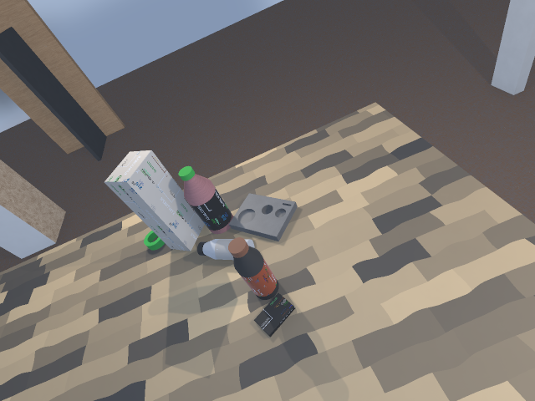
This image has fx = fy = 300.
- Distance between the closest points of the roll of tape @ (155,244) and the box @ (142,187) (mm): 29 millimetres
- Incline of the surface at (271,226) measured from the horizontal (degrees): 0 deg
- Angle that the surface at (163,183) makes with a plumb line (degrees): 0 deg
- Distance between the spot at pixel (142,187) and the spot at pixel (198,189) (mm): 107 millimetres
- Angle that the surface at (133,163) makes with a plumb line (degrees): 90 deg
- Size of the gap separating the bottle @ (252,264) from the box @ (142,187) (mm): 197 millimetres
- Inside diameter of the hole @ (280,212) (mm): 26 millimetres
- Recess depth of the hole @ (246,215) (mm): 8 millimetres
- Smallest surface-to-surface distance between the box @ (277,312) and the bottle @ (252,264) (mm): 6 millimetres
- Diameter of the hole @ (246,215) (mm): 43 millimetres
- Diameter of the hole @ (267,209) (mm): 28 millimetres
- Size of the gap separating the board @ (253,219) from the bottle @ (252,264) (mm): 80 millimetres
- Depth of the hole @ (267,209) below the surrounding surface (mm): 17 millimetres
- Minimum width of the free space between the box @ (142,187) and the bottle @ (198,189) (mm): 13 millimetres
